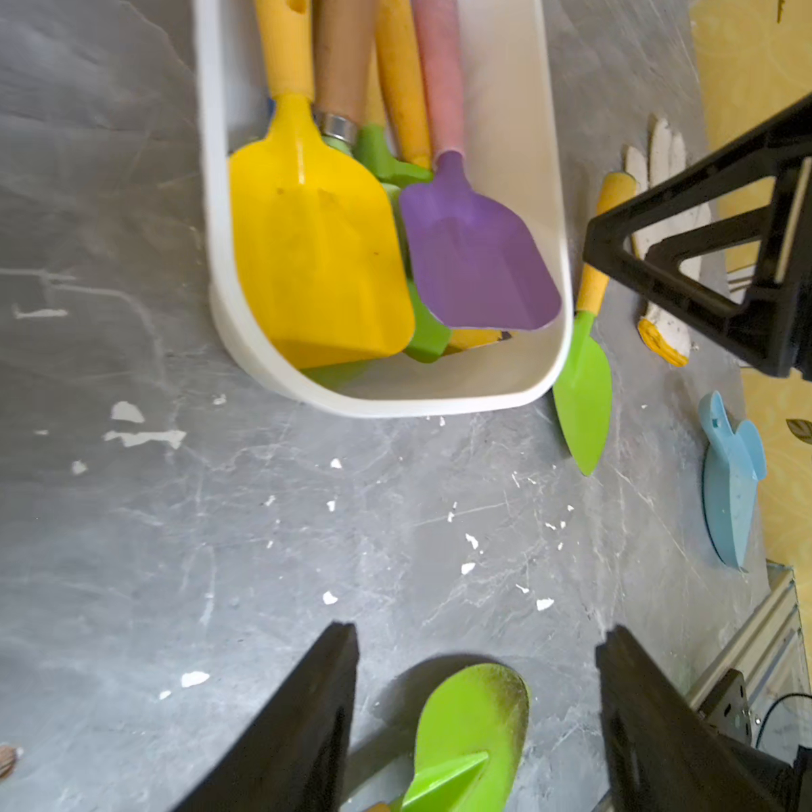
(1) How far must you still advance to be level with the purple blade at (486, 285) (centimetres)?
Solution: approximately 14.9 centimetres
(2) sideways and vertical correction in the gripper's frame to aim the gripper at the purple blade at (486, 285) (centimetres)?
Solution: right: 0.9 centimetres / up: 3.4 centimetres
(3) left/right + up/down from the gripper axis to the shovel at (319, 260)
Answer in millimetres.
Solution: left: 62 millimetres / up: 49 millimetres
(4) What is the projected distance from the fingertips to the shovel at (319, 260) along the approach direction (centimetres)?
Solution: approximately 13.0 centimetres
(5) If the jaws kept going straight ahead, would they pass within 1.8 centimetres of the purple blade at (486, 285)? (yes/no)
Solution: no
